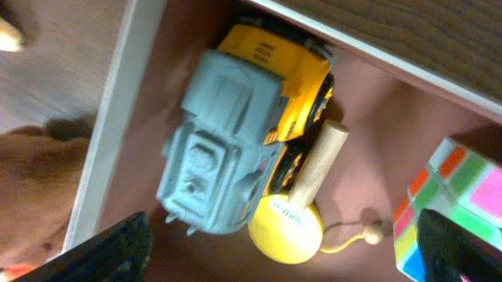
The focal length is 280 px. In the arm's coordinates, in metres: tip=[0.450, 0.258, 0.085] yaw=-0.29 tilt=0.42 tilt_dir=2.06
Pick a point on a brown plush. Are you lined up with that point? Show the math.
Brown plush: at (41, 160)
Spot straight below the gripper: (315, 166)
Gap right in the image ≈ -0.198 m
Gap up in the image ≈ -0.009 m (measured in the arm's xy plane; from this camera angle, the point appears above the landing spot)
Image right, in the arm's axes = (cos(yaw), sin(yaw)) = (cos(-0.29), sin(-0.29)) = (0.958, -0.286)
Image up, in the arm's axes = (-sin(yaw), cos(yaw)) = (0.286, 0.958)
Move = gap right × image right + gap up × image up = -0.198 × (0.958, -0.286) + (-0.009) × (0.286, 0.958) = (-0.192, 0.048) m
Target = tip + move = (0.450, 0.258) + (-0.192, 0.048) = (0.258, 0.306) m
Distance to move = √((-0.192)² + 0.048²) = 0.198 m
Lined up (within 0.02 m)? 0.198 ≥ 0.02, so no
